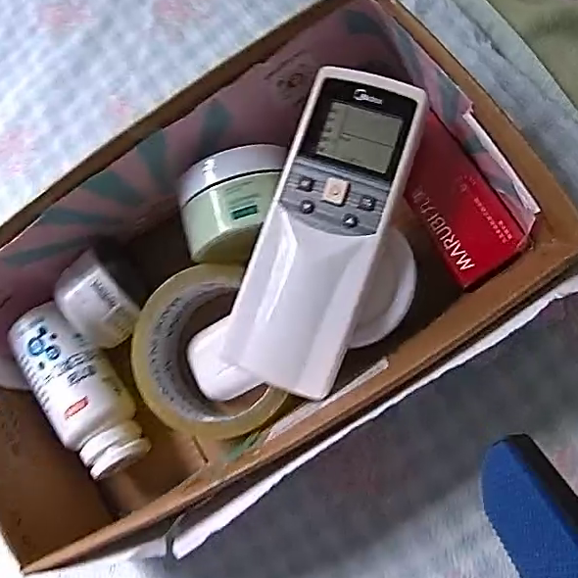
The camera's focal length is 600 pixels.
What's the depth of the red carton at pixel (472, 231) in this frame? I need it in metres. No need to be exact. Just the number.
0.28

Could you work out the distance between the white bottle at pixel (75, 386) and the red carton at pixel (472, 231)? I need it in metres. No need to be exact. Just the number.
0.23

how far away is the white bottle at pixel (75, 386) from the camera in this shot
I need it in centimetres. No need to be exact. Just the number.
33

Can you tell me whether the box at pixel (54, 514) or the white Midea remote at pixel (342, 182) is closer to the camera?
white Midea remote

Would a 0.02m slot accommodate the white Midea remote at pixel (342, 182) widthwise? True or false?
False

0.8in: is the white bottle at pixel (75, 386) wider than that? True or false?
True

